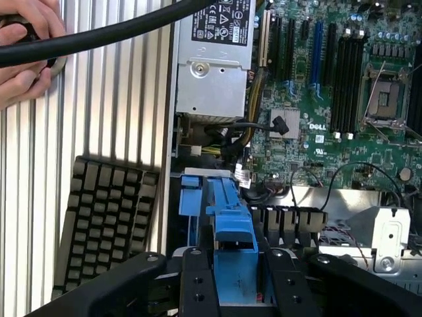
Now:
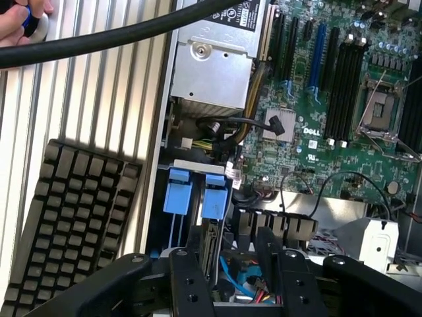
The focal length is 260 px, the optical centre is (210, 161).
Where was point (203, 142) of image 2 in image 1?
[212, 148]
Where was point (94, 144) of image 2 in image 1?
[115, 157]
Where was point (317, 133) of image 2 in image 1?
[323, 128]
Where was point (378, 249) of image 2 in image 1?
[391, 236]
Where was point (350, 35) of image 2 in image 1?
[347, 29]
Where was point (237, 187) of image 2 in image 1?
[248, 186]
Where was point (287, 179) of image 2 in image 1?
[296, 175]
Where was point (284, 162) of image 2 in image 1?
[293, 159]
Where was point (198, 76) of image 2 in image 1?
[199, 92]
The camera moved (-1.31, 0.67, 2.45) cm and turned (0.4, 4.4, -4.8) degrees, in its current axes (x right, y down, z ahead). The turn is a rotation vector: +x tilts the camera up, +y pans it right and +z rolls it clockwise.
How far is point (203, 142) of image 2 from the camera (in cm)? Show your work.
In image 1: (212, 148)
Lens distortion: small
Without the rotation = (212, 148) rotated by (-0.4, -4.4, 4.8) degrees = (193, 149)
Parallax in x = 193 - 203 = -10 px
Pixels from centre = 193 - 210 = -17 px
Depth = (focal length * move right - pixels from centre * move ahead) / parallax = (260 * (-1.31) - (-17) * 2.45) / (-10) = (-340.6 - (-41.65)) / (-10) = -298.95 / (-10) = 29.9 cm
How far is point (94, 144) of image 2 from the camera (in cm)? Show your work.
In image 1: (115, 157)
Lens distortion: small
Without the rotation = (115, 157) rotated by (-0.4, -4.4, 4.8) degrees = (92, 150)
Parallax in y = 150 - 144 = 6 px, too small to triangulate
Depth: about 36.5 cm
